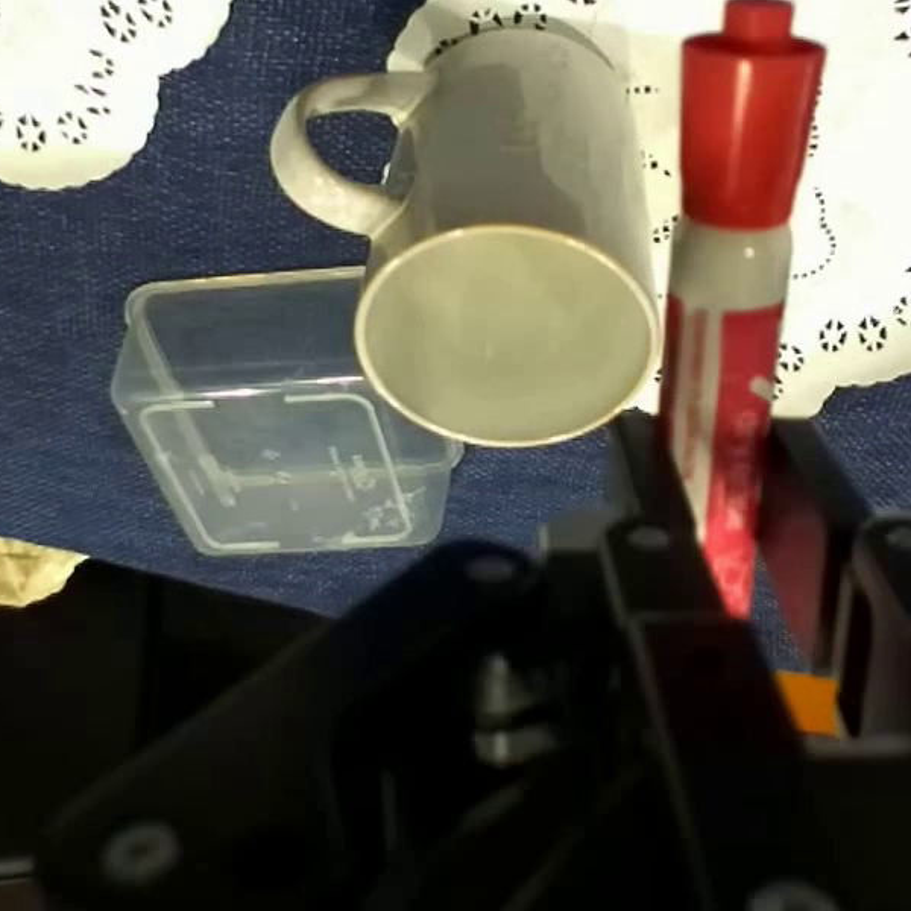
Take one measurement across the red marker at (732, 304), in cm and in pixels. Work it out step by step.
Real size ≈ 1.6 cm
Opposite edges: (668, 295), (781, 311)
Apparent size = √((781 - 668)² + (311 - 295)²) = 114 px
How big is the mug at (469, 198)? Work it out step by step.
Real size ≈ 12.7 cm
Opposite edges: (429, 64), (542, 443)
Apparent size = √((542 - 429)² + (443 - 64)²) = 395 px
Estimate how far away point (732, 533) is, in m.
0.17
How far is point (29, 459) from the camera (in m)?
0.55
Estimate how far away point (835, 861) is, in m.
0.07
